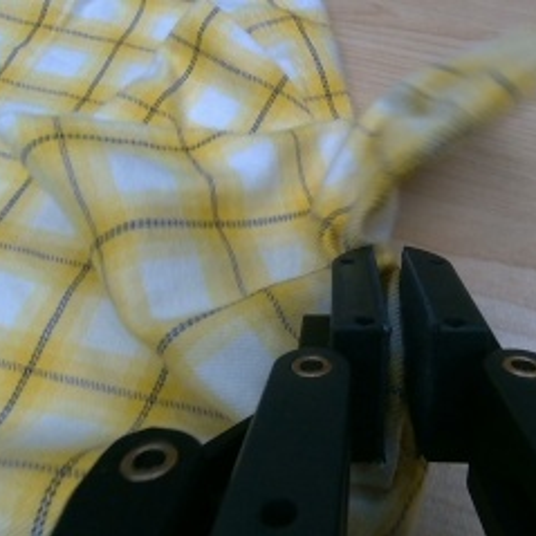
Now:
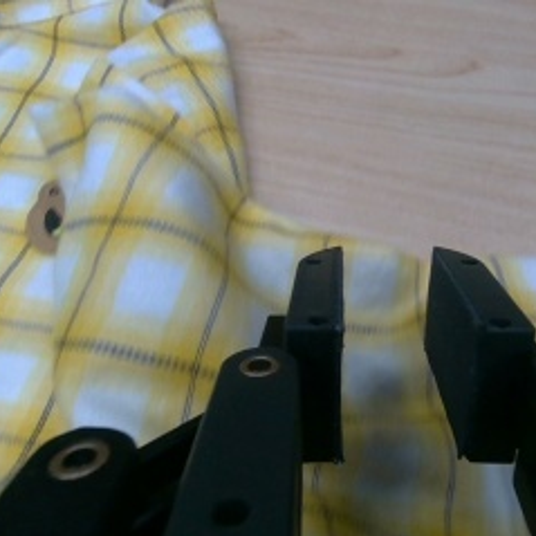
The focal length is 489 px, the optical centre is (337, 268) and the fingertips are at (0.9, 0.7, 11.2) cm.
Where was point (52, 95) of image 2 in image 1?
[143, 46]
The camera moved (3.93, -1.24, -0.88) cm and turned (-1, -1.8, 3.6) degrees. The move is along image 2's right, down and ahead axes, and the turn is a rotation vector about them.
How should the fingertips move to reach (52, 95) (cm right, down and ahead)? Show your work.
Same point in image 1: (143, 46)
Lens distortion: small
Corrected for the turn = (143, 46) rotated by (1, 1.8, -3.6) degrees = (145, 51)
Shift in x = 145 - 52 = 93 px
Pixels from centre = 145 - 337 = -192 px
Depth = (focal length * move right - pixels from centre * move ahead) / shift = (489 * 3.93 - (-192) * (-0.88)) / 93 = (1921.77 - 168.96) / 93 = 1752.81 / 93 = 18.8 cm
Right of the camera: about -11.1 cm
Down from the camera: about -6.7 cm
From the fingertips = (right, down, depth) - fingertips = (-11.1, -6.7, 18.8) - (0.9, 0.7, 11.2) = (-12.0, -7.4, 7.6) cm
Between the fingers? no
